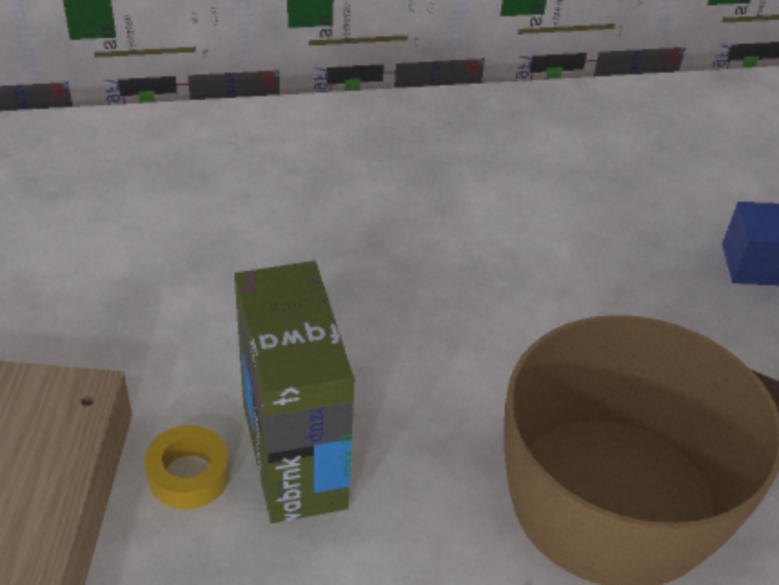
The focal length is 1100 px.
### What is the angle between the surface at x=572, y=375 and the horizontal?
Approximately 80°

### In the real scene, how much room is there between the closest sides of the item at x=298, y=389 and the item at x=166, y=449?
Approximately 19 mm

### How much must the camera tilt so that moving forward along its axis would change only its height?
Approximately 45°

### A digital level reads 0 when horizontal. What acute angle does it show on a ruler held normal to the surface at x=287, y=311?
Approximately 90°

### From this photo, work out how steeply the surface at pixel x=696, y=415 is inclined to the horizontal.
Approximately 79°

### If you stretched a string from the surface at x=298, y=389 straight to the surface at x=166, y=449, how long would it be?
Approximately 149 mm

